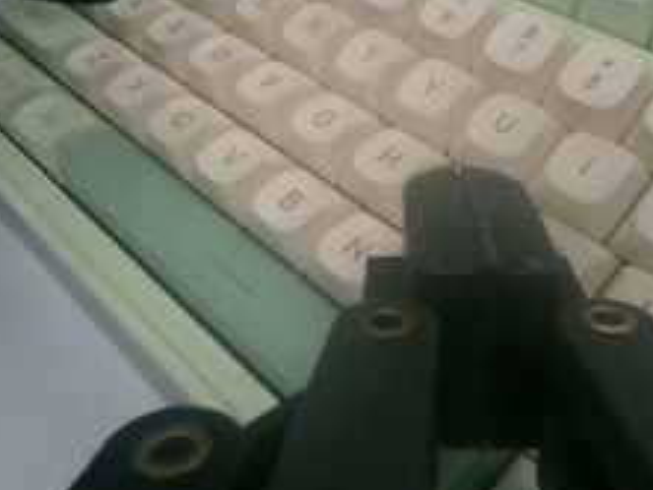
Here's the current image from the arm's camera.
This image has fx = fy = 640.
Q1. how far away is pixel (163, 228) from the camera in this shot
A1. Roughly 13.5 cm from the viewpoint.

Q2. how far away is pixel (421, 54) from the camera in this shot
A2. Roughly 14.2 cm from the viewpoint.

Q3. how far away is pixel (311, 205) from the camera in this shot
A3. Roughly 12.6 cm from the viewpoint.

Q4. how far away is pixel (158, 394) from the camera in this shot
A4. Roughly 14.5 cm from the viewpoint.

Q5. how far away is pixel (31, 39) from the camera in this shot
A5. Roughly 17.9 cm from the viewpoint.

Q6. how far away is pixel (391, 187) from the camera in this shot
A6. Roughly 12.3 cm from the viewpoint.

